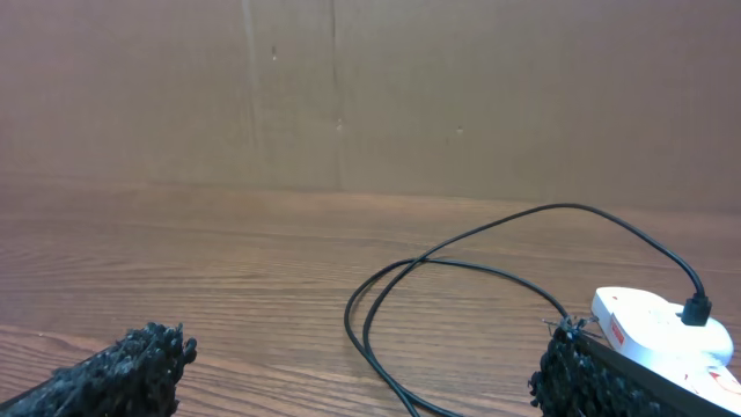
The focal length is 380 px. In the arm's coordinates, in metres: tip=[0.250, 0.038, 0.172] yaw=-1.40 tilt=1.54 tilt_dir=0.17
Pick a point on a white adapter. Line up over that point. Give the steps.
White adapter: at (683, 351)
Spot straight below the gripper: below the image
Offset right in the image ≈ 0.214 m
Offset up in the image ≈ 0.117 m
Image right, in the arm's axes = (cos(yaw), sin(yaw)) = (cos(-1.40), sin(-1.40)) = (0.170, -0.985)
Image up, in the arm's axes = (-sin(yaw), cos(yaw)) = (0.985, 0.170)
Move = offset right × image right + offset up × image up = 0.214 × (0.170, -0.985) + 0.117 × (0.985, 0.170) = (0.152, -0.191) m
New position = tip + move = (0.250, 0.038) + (0.152, -0.191) = (0.402, -0.153) m
Distance to move = √(0.152² + (-0.191)²) = 0.244 m
Lined up to begin with (within 0.02 m)? 0.244 ≥ 0.02, so no
